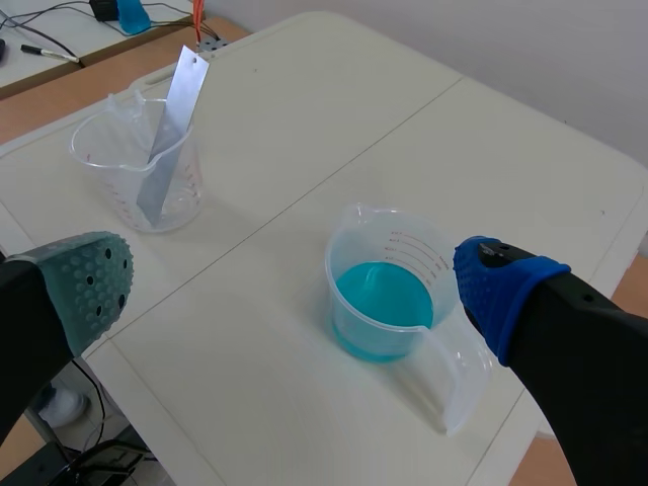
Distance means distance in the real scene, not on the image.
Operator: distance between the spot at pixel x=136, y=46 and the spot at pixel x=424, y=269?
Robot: Around 94.1 cm, point to point.
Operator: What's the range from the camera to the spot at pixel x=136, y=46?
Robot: About 91.9 cm from the camera.
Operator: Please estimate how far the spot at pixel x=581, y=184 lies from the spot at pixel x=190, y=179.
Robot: Roughly 40.7 cm in a straight line.
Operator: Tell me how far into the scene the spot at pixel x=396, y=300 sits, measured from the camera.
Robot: Roughly 31.8 cm from the viewpoint.
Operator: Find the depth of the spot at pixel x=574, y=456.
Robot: Somewhere near 7.5 cm.
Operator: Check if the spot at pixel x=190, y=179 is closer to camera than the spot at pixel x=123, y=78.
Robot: yes
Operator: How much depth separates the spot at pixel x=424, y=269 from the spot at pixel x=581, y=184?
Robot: Roughly 12.8 cm farther from the camera.
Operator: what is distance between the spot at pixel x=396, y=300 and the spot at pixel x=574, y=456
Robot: It's about 24.4 cm.
